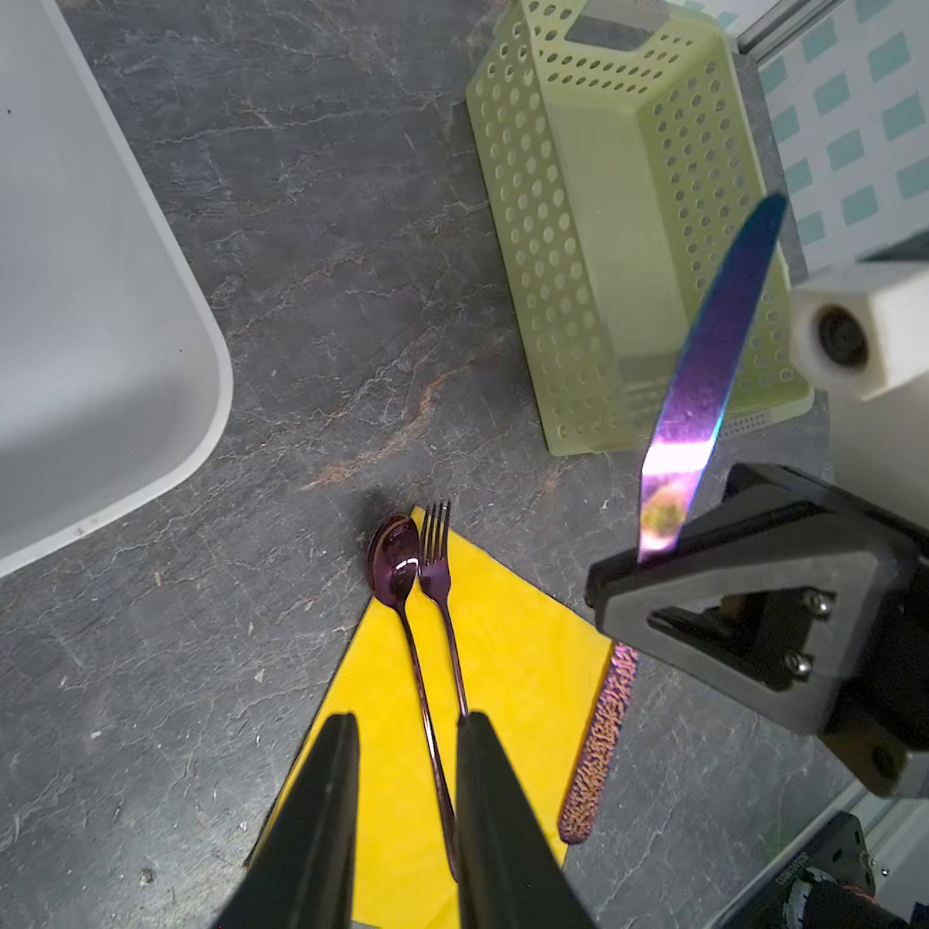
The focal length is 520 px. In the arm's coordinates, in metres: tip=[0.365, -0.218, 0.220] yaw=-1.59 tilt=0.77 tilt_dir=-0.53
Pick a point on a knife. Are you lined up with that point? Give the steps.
Knife: pixel (677, 456)
Going straight down, the gripper lands at: (234, 619)
Offset right in the picture ~ 0.097 m
Offset up in the picture ~ 0.058 m
Picture right, in the arm's axes = (cos(yaw), sin(yaw)) = (cos(-1.59), sin(-1.59)) = (-0.019, -1.000)
Picture up, in the arm's axes = (-sin(yaw), cos(yaw)) = (1.000, -0.019)
Move = offset right * picture right + offset up * picture up = 0.097 * (-0.019, -1.000) + 0.058 * (1.000, -0.019) = (0.056, -0.098) m
New position = tip + move = (0.365, -0.218) + (0.056, -0.098) = (0.421, -0.316) m
Length of the move = sqrt(0.056**2 + (-0.098)**2) = 0.113 m
Lined up (within 0.02 m)? 0.113 >= 0.02, so no
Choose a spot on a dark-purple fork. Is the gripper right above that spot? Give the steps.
Dark-purple fork: pixel (439, 514)
Going straight down, the gripper lands at: (234, 619)
Offset right in the picture ~ 0.124 m
Offset up in the picture ~ 0.054 m
Picture right, in the arm's axes = (cos(yaw), sin(yaw)) = (cos(-1.59), sin(-1.59)) = (-0.019, -1.000)
Picture up, in the arm's axes = (-sin(yaw), cos(yaw)) = (1.000, -0.019)
Move = offset right * picture right + offset up * picture up = 0.124 * (-0.019, -1.000) + 0.054 * (1.000, -0.019) = (0.052, -0.125) m
New position = tip + move = (0.365, -0.218) + (0.052, -0.125) = (0.417, -0.343) m
Length of the move = sqrt(0.052**2 + (-0.125)**2) = 0.135 m
Lined up (within 0.02 m)? 0.135 >= 0.02, so no
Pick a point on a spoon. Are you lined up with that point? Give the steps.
Spoon: pixel (392, 569)
Going straight down, the gripper lands at: (234, 619)
Offset right in the picture ~ 0.084 m
Offset up in the picture ~ 0.024 m
Picture right, in the arm's axes = (cos(yaw), sin(yaw)) = (cos(-1.59), sin(-1.59)) = (-0.019, -1.000)
Picture up, in the arm's axes = (-sin(yaw), cos(yaw)) = (1.000, -0.019)
Move = offset right * picture right + offset up * picture up = 0.084 * (-0.019, -1.000) + 0.024 * (1.000, -0.019) = (0.022, -0.084) m
New position = tip + move = (0.365, -0.218) + (0.022, -0.084) = (0.387, -0.302) m
Length of the move = sqrt(0.022**2 + (-0.084)**2) = 0.087 m
Lined up (within 0.02 m)? 0.087 >= 0.02, so no
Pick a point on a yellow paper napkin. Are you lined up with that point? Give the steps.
Yellow paper napkin: pixel (532, 653)
Going straight down, the gripper lands at: (234, 619)
Offset right in the picture ~ 0.196 m
Offset up in the picture ~ -0.031 m
Picture right, in the arm's axes = (cos(yaw), sin(yaw)) = (cos(-1.59), sin(-1.59)) = (-0.019, -1.000)
Picture up, in the arm's axes = (-sin(yaw), cos(yaw)) = (1.000, -0.019)
Move = offset right * picture right + offset up * picture up = 0.196 * (-0.019, -1.000) + (-0.031) * (1.000, -0.019) = (-0.035, -0.195) m
New position = tip + move = (0.365, -0.218) + (-0.035, -0.195) = (0.330, -0.413) m
Length of the move = sqrt((-0.035)**2 + (-0.195)**2) = 0.198 m
Lined up (within 0.02 m)? 0.198 >= 0.02, so no
